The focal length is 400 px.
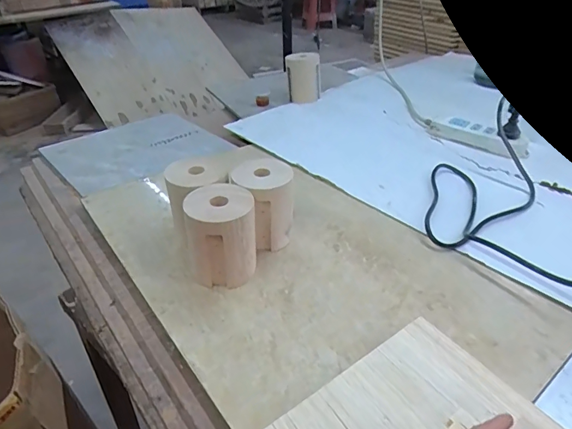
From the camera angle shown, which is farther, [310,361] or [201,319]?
[201,319]

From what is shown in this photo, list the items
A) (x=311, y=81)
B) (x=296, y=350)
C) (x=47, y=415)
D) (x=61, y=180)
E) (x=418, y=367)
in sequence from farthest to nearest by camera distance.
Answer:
(x=311, y=81) > (x=61, y=180) > (x=47, y=415) > (x=296, y=350) > (x=418, y=367)

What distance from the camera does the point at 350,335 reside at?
1.400ft

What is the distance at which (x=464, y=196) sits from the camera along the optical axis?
61.3 centimetres

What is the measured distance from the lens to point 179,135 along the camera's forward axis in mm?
827

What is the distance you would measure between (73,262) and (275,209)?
29.7 cm

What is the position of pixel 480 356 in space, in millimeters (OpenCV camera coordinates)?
(196, 144, 408)

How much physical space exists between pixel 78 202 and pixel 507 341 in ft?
2.056

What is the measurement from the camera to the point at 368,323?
0.440 meters

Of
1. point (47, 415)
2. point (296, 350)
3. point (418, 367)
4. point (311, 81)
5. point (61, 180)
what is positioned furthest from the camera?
point (311, 81)

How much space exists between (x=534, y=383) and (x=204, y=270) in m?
0.360

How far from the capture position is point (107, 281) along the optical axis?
1.620 ft

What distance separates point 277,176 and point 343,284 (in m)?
0.156

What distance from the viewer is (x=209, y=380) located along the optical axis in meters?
0.383

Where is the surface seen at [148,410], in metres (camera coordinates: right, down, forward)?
(-0.138, 0.197, 0.404)

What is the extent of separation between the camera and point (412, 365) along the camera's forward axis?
0.370m

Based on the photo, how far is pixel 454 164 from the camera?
0.694 meters

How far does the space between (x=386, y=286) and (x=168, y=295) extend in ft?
0.842

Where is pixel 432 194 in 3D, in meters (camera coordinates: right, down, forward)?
(0.225, -0.031, 0.619)

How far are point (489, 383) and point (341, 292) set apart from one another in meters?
0.177

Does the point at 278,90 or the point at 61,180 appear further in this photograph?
the point at 278,90

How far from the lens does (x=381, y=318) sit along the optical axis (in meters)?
0.444
